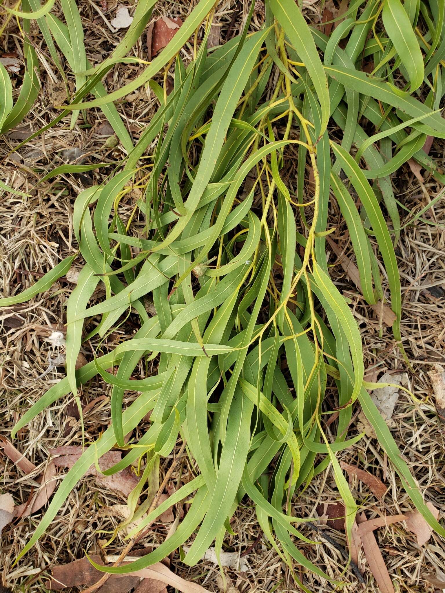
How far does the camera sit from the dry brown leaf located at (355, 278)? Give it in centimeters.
About 51.1cm from the camera.
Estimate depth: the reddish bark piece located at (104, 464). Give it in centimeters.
Close to 51.6cm.
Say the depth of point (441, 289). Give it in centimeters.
I'd estimate 51.6cm.
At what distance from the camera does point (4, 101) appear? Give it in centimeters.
It's roughly 48.4cm from the lens.
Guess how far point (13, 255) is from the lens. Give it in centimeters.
The depth is 51.4cm.
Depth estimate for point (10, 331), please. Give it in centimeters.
It's roughly 51.3cm from the lens.
